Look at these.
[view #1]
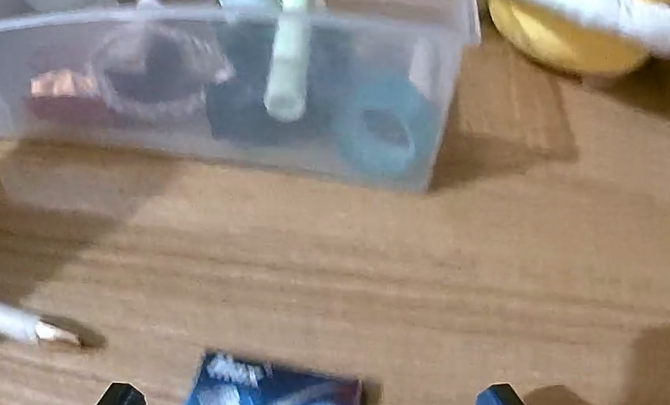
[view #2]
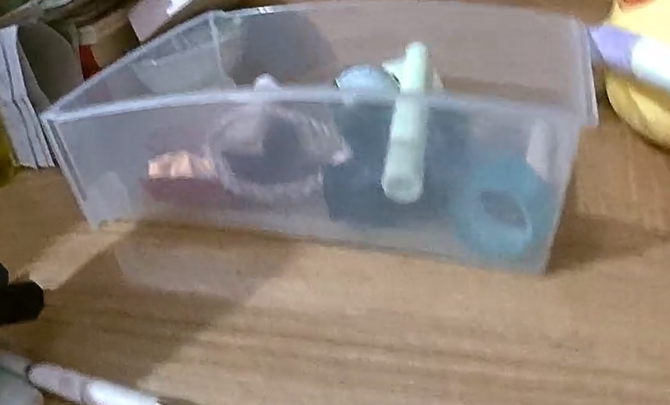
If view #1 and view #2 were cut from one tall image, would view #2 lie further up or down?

up

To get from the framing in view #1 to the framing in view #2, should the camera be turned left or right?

left

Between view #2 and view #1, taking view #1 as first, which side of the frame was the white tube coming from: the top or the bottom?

the top

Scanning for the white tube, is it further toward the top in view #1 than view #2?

yes

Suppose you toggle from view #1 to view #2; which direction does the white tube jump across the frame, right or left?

right

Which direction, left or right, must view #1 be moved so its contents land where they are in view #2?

right

